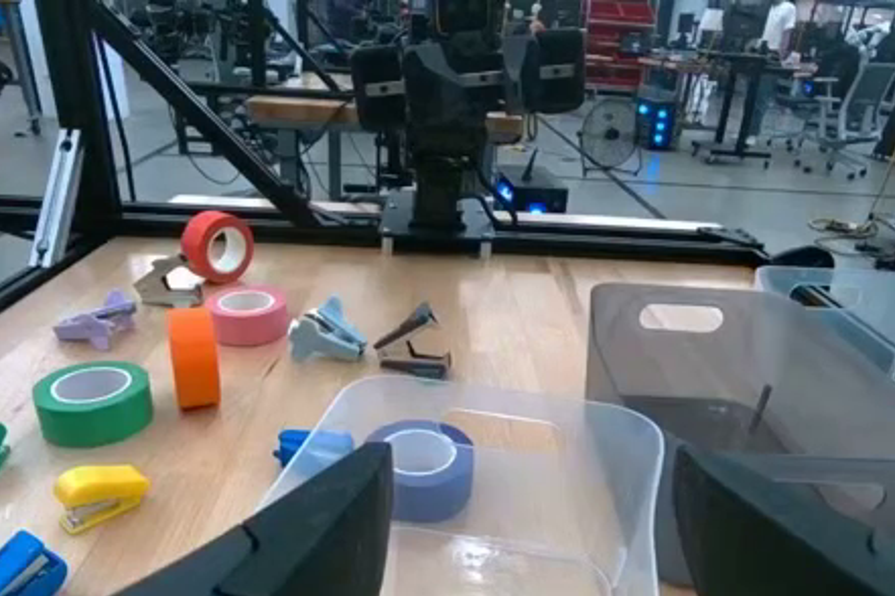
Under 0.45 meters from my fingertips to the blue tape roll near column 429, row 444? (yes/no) yes
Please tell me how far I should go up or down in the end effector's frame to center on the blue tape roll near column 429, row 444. down: 0.108 meters
